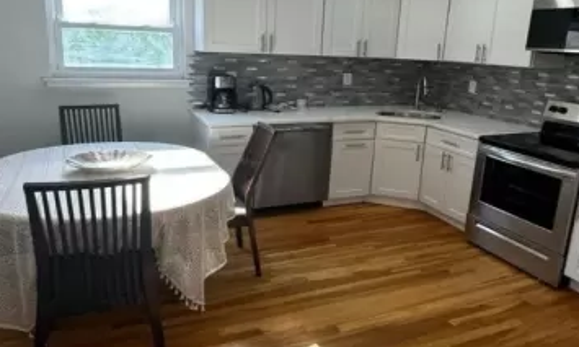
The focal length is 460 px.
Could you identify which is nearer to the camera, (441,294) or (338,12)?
(441,294)

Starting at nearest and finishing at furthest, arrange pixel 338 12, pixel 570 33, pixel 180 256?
pixel 180 256
pixel 570 33
pixel 338 12

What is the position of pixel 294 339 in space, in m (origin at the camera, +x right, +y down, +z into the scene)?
(0.04, 0.81, 2.36)

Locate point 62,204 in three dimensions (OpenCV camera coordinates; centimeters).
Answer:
(-85, 11, 188)

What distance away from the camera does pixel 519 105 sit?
11.9 ft

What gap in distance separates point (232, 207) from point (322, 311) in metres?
0.75

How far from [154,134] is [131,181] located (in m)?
2.23

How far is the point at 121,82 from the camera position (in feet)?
12.4

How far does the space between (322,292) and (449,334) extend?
75 cm

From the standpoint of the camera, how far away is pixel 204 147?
368 centimetres

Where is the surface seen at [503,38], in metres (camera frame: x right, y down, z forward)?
(1.65, -1.04, 3.27)

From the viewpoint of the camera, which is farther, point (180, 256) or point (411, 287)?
point (411, 287)

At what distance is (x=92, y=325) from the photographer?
2.50m

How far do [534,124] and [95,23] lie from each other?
11.7ft

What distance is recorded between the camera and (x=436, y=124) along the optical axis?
3611 millimetres

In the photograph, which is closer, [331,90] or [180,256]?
[180,256]

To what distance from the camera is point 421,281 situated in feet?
9.43

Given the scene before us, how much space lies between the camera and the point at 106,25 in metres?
3.66

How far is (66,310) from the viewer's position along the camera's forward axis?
1985 mm

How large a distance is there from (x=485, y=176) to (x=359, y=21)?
1747 mm

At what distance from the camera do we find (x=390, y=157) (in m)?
3.92

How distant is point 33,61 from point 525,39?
3628 mm

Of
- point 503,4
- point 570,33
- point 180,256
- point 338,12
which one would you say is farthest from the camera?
point 338,12
